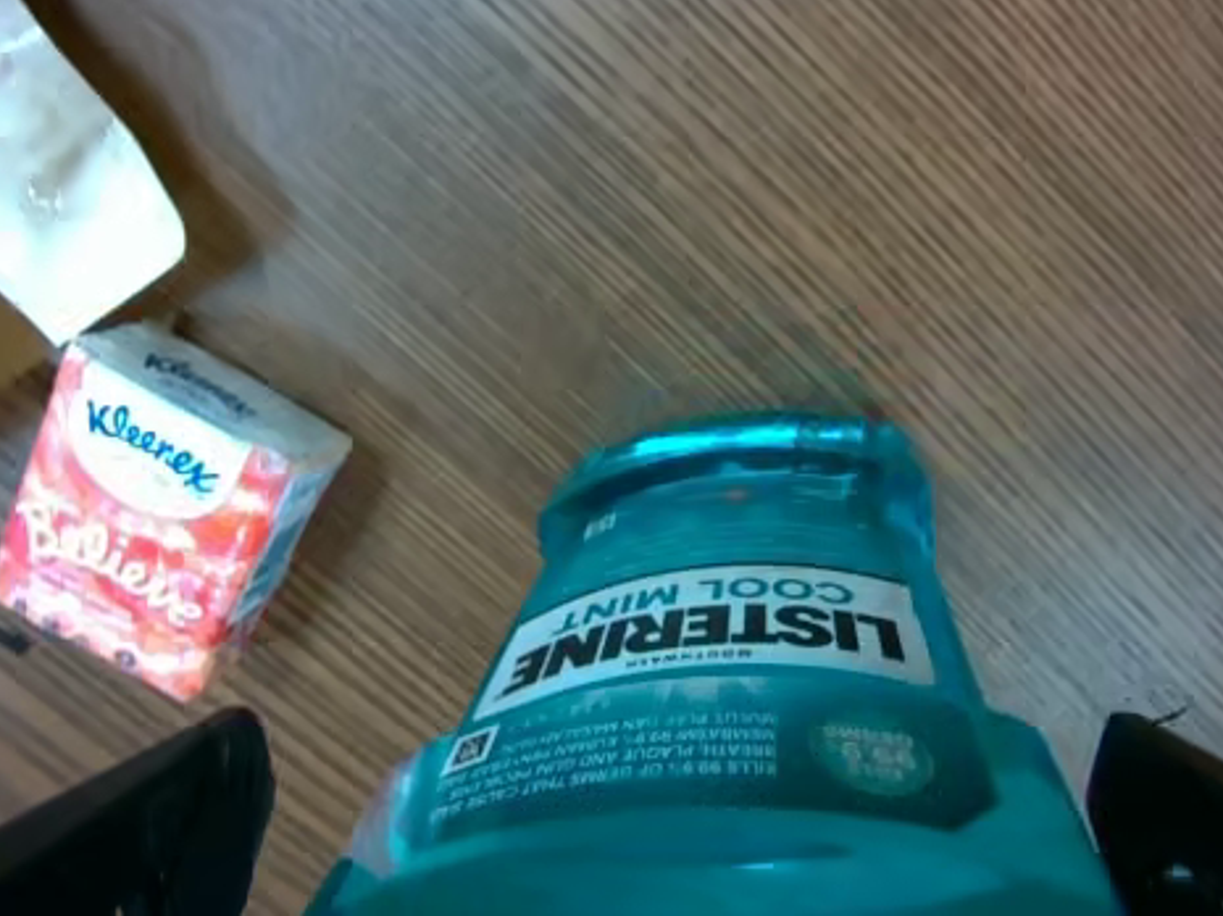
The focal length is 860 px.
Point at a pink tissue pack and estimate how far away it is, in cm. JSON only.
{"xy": [148, 506], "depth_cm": 17.7}
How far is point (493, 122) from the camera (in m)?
0.175
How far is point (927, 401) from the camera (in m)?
0.185
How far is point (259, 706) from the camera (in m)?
0.228
